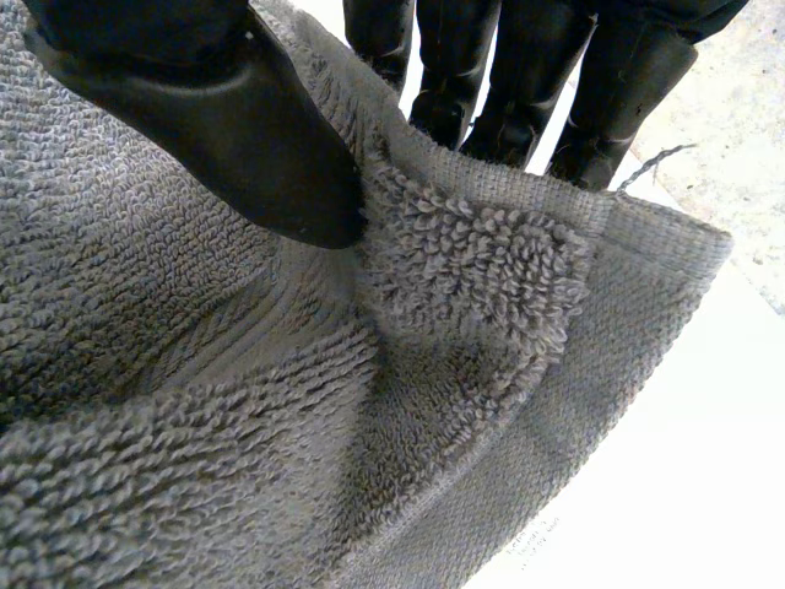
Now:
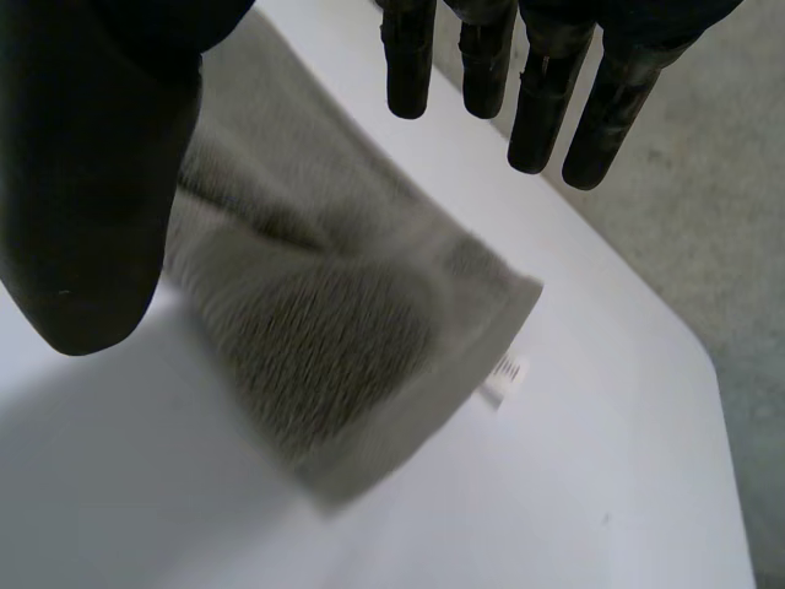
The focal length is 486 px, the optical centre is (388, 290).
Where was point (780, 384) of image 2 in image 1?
out of view
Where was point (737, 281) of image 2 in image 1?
out of view
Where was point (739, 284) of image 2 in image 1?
out of view
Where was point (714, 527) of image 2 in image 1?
out of view
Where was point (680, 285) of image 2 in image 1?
out of view
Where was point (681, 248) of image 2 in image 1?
out of view
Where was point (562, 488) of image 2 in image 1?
out of view
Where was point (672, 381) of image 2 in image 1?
out of view
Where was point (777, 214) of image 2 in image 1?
out of view
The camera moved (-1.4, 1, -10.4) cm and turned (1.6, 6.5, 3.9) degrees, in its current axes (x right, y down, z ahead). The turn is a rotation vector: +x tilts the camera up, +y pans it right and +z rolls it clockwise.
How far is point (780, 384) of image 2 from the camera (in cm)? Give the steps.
Match in image 1: out of view, so can't triangulate
Estimated depth ≈ 59.1 cm
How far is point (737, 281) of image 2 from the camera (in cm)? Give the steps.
Match in image 1: out of view, so can't triangulate
Estimated depth ≈ 56.6 cm
